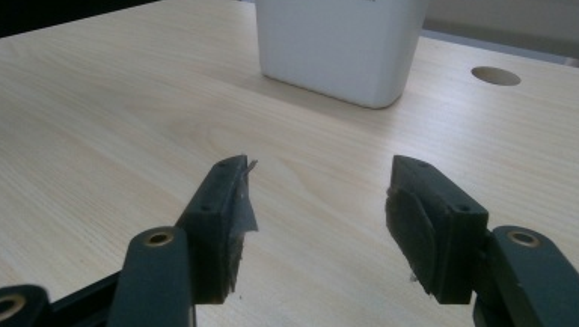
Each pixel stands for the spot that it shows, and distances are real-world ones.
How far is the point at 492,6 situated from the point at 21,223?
1.655m

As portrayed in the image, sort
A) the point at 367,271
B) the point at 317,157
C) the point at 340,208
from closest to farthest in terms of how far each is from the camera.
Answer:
the point at 367,271, the point at 340,208, the point at 317,157

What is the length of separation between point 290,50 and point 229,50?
12.5 centimetres

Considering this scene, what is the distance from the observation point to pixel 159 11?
517 millimetres

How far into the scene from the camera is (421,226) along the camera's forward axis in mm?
80

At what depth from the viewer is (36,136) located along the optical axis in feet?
0.843

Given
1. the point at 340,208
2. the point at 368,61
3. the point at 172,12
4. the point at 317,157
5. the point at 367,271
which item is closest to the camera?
the point at 367,271

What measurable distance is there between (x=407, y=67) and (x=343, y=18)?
0.072m

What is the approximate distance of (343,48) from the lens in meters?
0.266

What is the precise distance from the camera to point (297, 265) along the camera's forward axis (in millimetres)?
169

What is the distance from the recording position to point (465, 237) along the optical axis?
0.231 ft

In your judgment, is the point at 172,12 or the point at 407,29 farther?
the point at 172,12

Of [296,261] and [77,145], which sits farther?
[77,145]

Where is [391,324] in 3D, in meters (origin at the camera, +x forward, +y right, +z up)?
(0.147, 0.045, -0.072)

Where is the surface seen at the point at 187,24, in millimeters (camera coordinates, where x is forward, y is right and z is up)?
(467, -147, 200)

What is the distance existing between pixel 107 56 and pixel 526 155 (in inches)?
16.90

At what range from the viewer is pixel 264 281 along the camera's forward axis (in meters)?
0.163

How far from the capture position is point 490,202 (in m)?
0.203

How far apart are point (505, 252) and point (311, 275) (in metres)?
0.114

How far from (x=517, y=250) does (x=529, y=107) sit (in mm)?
296

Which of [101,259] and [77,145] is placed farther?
[77,145]

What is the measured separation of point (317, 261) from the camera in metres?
0.171

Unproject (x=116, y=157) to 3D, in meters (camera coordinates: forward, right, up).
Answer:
(0.237, -0.125, 0.004)
